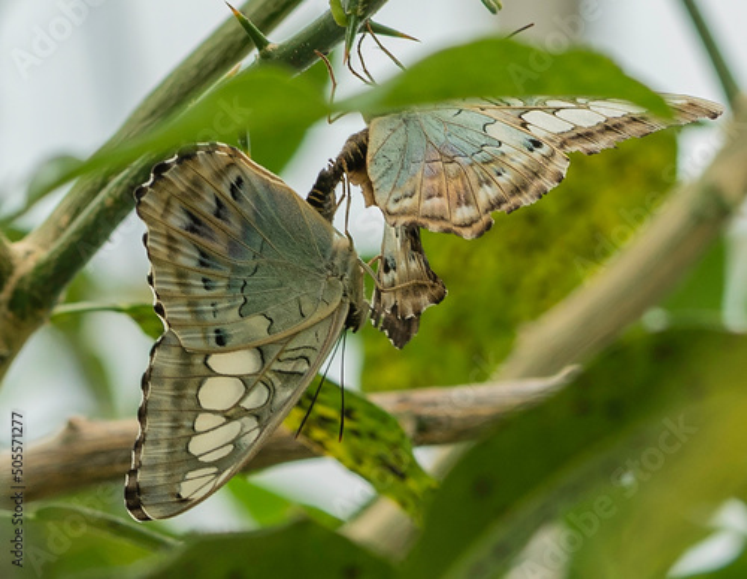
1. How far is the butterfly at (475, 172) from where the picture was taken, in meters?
Estimated at 0.240 m.
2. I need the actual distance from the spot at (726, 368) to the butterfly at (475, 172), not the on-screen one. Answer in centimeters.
Around 5.5 cm, point to point.
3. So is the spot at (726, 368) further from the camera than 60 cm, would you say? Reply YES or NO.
NO
